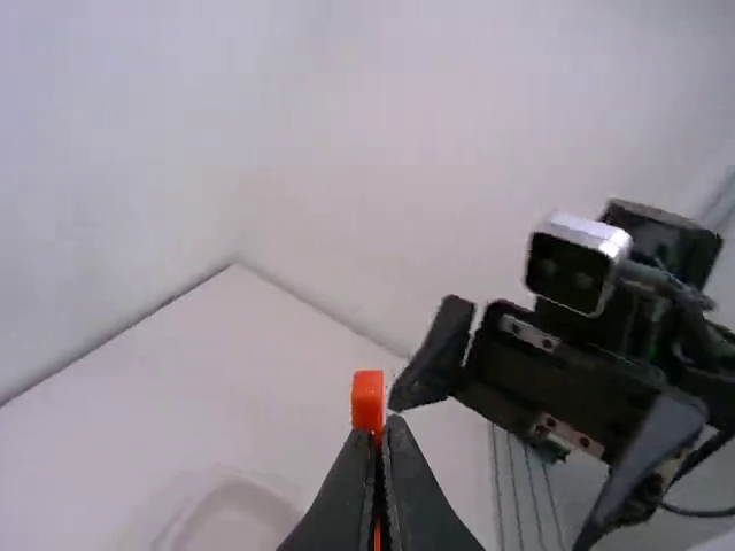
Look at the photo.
distance from the surface at (x=505, y=514) to the surface at (x=93, y=525): 0.593 meters
camera-to-surface at (x=485, y=69) distance: 0.823 meters
the surface at (x=277, y=157) or the surface at (x=86, y=394) in front: the surface at (x=86, y=394)
